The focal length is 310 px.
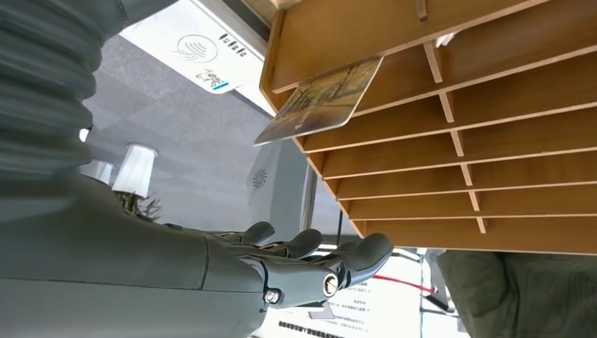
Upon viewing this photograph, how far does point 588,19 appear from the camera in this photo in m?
0.126

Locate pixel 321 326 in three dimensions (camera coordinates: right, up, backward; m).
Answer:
(0.398, -2.686, -5.226)

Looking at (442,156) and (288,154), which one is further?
(288,154)

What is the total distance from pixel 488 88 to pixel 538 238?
11.8 centimetres

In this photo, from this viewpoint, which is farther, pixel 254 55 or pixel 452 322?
pixel 452 322

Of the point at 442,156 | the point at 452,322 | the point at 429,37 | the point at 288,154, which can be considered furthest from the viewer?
the point at 452,322

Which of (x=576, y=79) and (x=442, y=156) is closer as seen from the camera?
(x=576, y=79)

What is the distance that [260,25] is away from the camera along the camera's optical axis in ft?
0.727

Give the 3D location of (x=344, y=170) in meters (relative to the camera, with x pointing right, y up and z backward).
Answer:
(0.034, -0.001, -0.229)

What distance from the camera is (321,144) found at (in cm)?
21.6

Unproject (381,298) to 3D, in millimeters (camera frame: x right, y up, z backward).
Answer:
(1322, -2069, -4884)

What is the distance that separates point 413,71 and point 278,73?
0.083 m

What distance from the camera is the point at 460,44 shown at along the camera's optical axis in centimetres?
15.5

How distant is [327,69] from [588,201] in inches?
6.63

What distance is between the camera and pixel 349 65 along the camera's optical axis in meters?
0.165

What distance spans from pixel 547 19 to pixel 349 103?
0.094 metres

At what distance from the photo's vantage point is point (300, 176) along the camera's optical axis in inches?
57.77

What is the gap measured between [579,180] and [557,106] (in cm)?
5.3

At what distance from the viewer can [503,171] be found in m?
0.188

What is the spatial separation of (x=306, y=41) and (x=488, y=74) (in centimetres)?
10.4

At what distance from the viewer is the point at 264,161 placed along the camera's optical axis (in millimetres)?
1439

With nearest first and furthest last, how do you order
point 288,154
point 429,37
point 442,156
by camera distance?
1. point 429,37
2. point 442,156
3. point 288,154

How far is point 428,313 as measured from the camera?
531.6cm
